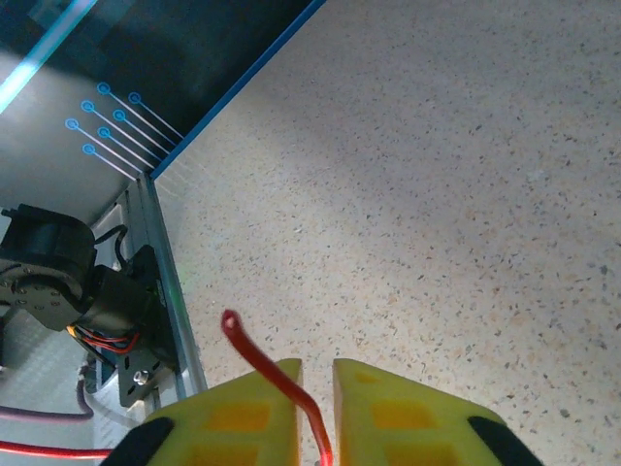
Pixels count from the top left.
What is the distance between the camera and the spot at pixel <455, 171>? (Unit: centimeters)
Roughly 27.5 cm
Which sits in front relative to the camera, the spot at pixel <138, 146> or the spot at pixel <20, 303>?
The spot at pixel <20, 303>
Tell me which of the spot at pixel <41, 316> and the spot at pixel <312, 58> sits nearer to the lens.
The spot at pixel <41, 316>
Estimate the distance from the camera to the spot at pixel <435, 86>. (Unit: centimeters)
Roughly 33.2 cm
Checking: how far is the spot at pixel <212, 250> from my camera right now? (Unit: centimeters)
Roughly 40.6 cm
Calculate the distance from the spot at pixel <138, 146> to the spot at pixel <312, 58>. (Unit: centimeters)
Roughly 32.7 cm
